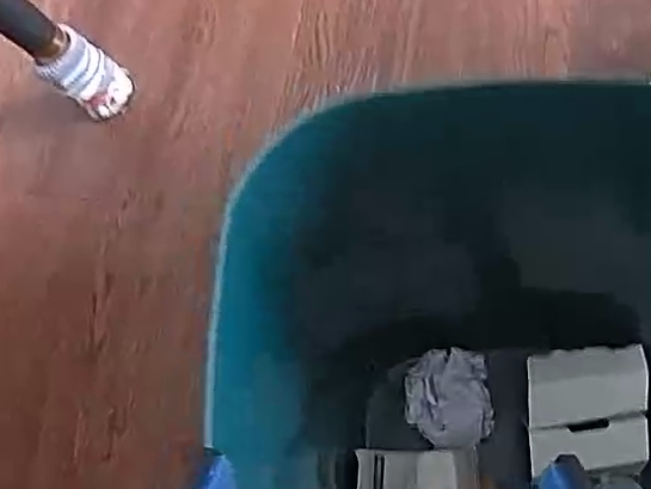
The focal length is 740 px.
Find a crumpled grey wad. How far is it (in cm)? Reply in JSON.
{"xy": [448, 391], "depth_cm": 45.0}
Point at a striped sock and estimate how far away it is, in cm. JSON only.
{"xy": [83, 77], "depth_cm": 53.5}
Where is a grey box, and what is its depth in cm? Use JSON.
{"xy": [585, 405], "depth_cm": 42.3}
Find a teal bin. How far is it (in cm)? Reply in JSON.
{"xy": [552, 95], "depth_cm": 23.8}
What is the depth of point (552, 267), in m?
0.374
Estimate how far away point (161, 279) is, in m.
0.533
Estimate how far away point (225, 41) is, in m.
0.603
